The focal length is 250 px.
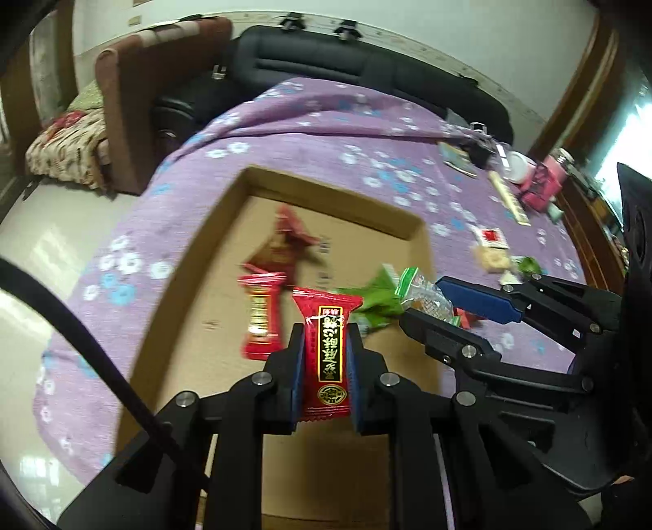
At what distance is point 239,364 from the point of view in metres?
0.168

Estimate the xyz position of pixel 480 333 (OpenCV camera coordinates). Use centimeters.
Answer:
(17.6, 7.2, 23.6)

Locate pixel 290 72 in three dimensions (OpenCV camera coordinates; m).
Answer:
(-0.184, -1.098, 1.079)

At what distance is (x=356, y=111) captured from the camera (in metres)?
0.455

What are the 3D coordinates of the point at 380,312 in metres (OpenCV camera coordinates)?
(0.045, 0.035, 0.194)

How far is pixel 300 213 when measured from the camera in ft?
0.864

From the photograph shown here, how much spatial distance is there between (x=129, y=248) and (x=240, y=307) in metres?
0.131

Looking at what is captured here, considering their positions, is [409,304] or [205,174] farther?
[205,174]

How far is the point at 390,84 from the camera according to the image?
1071mm

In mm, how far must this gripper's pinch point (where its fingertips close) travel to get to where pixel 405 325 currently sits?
47

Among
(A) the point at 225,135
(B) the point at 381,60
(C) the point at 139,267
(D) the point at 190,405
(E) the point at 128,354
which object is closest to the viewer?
(D) the point at 190,405

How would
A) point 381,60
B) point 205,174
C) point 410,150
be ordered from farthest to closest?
point 381,60
point 410,150
point 205,174

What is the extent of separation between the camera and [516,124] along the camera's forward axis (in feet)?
3.732

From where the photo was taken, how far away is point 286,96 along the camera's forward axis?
1.137ft

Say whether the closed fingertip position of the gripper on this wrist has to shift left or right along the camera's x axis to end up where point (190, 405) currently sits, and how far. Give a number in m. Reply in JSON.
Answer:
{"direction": "left", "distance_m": 0.041}

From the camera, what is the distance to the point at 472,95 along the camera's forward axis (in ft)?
3.358

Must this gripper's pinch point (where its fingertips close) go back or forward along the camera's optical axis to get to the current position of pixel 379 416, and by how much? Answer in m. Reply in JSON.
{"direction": "back", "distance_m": 0.064}

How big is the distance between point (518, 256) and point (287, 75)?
1.394 m

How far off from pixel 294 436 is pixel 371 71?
4.962ft

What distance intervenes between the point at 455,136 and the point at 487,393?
59.2cm

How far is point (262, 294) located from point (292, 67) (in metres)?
1.440

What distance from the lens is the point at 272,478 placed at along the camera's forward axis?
0.127m

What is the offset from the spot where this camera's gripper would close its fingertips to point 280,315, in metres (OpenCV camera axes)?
(-0.034, 0.002, 0.065)

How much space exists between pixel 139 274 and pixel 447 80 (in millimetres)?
1627

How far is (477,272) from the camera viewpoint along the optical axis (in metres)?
0.284

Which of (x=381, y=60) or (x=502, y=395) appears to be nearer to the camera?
(x=502, y=395)

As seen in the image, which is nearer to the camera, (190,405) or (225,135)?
(190,405)
